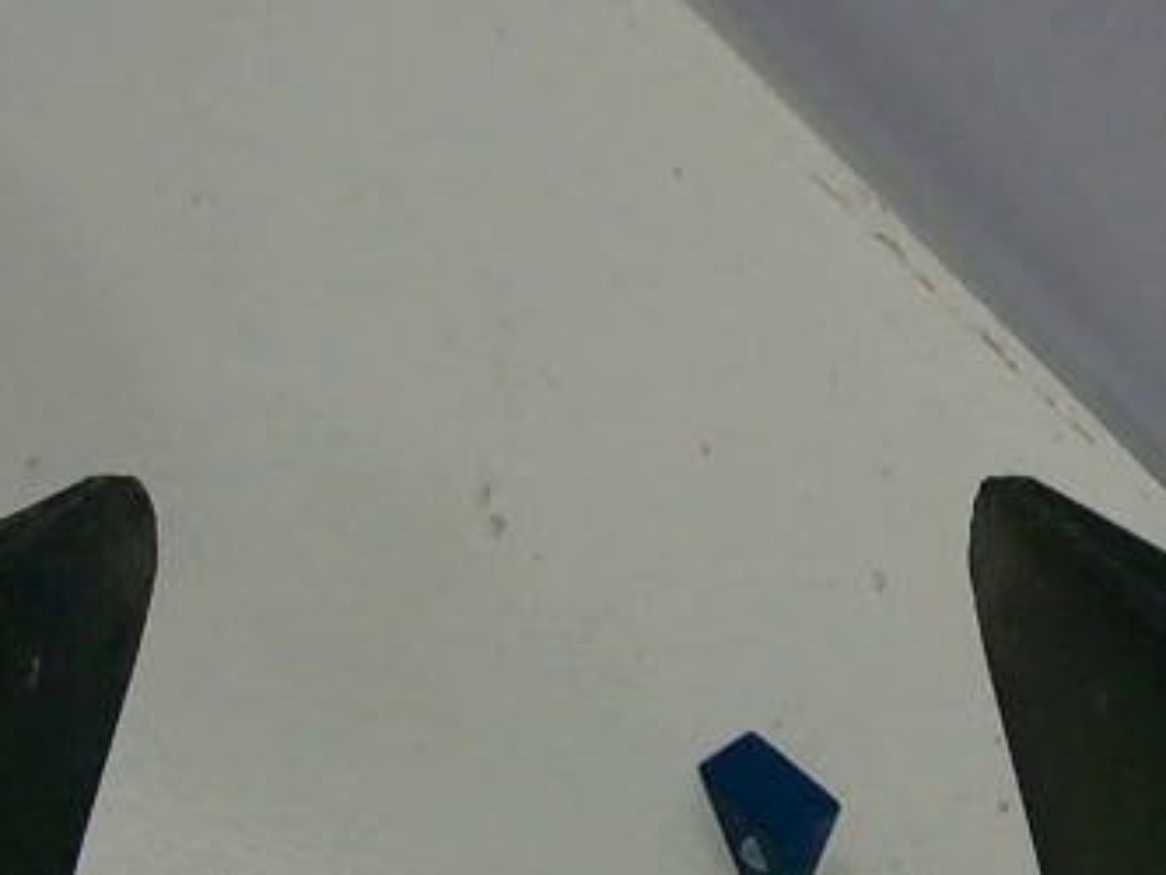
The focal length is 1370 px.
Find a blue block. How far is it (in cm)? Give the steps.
Pixel: (779, 817)
Edges: (727, 837), (832, 796)
Span in pixels = sqrt((832 - 727)**2 + (837 - 796)**2) = 113 px
True span ~ 3.8 cm
Depth = focal length * true span / span in pixels = 1370 * 3.8 / 113 = 46.1 cm
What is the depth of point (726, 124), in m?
0.559
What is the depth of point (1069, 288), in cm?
67.2
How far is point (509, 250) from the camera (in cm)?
47.1
